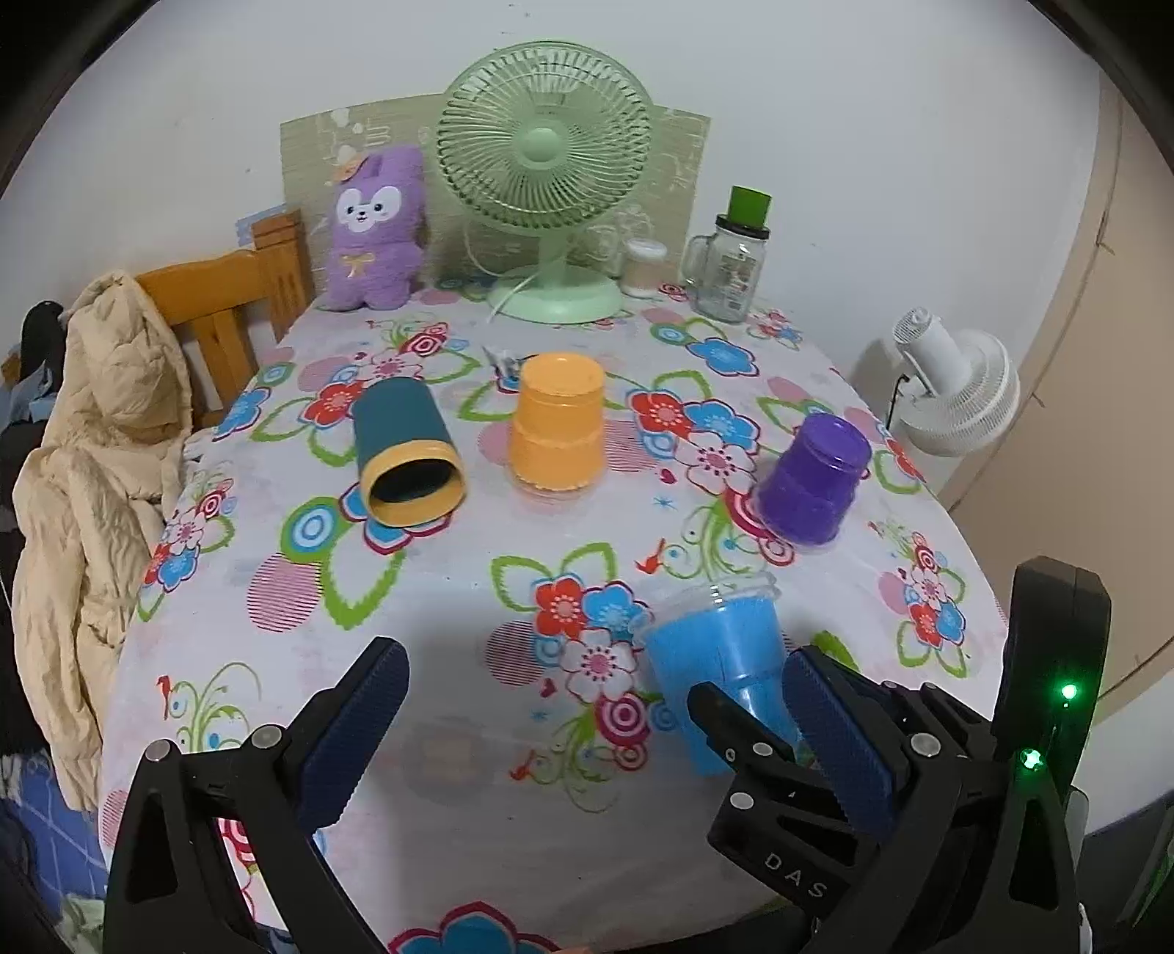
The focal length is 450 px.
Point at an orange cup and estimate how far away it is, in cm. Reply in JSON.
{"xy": [556, 435], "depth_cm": 27.5}
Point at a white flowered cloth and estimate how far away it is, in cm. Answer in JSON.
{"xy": [532, 803], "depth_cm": 18.1}
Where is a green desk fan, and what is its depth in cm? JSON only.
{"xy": [544, 130], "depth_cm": 29.2}
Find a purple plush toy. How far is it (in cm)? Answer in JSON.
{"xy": [373, 263], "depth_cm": 44.7}
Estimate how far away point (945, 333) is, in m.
0.565
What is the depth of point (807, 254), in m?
0.617
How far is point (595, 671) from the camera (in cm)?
23.2
